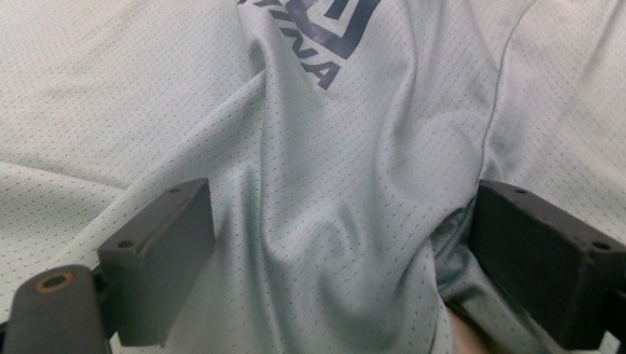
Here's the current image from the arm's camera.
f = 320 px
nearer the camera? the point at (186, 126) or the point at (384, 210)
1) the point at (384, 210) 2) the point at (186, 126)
1
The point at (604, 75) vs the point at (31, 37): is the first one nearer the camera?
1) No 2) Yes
2
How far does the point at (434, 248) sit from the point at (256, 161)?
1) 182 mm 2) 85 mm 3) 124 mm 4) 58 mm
4
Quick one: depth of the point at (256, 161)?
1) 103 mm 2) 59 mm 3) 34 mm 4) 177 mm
1
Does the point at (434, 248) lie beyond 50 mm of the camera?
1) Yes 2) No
1
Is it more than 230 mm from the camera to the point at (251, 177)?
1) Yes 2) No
2
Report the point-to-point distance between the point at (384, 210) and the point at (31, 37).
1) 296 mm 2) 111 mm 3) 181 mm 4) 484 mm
3
